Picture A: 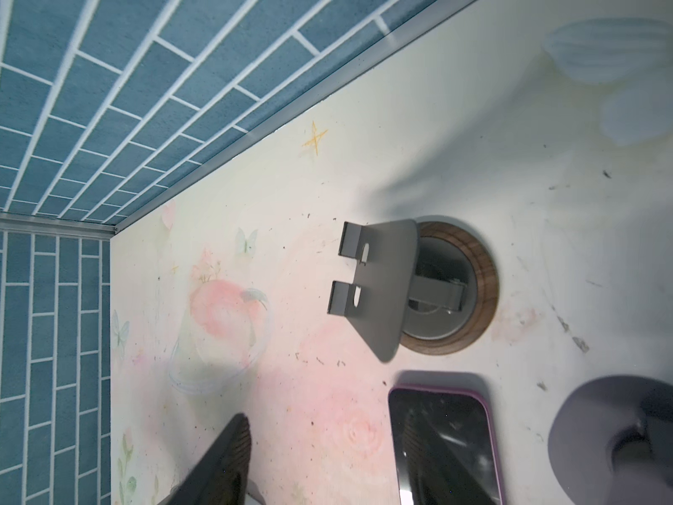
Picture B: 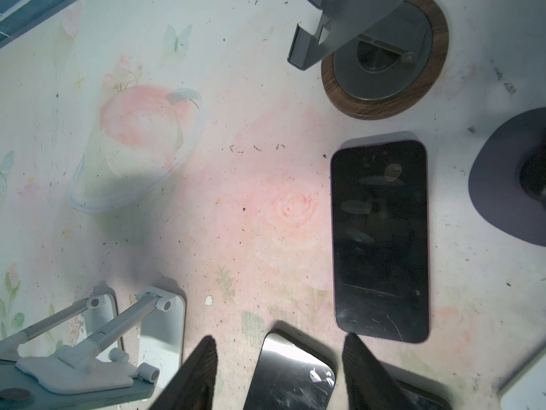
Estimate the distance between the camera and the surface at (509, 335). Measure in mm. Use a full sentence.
The z-distance from the camera to the surface at (509, 335) is 155 mm.
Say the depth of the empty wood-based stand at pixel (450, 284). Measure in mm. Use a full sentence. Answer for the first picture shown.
The depth of the empty wood-based stand at pixel (450, 284) is 193 mm.
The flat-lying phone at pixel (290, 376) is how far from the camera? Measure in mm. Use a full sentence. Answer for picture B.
The flat-lying phone at pixel (290, 376) sits 208 mm from the camera.
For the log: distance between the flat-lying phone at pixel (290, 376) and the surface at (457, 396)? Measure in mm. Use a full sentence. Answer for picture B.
From the flat-lying phone at pixel (290, 376) to the surface at (457, 396) it is 131 mm.
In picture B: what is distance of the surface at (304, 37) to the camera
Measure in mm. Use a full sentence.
The surface at (304, 37) appears at a camera distance of 181 mm.
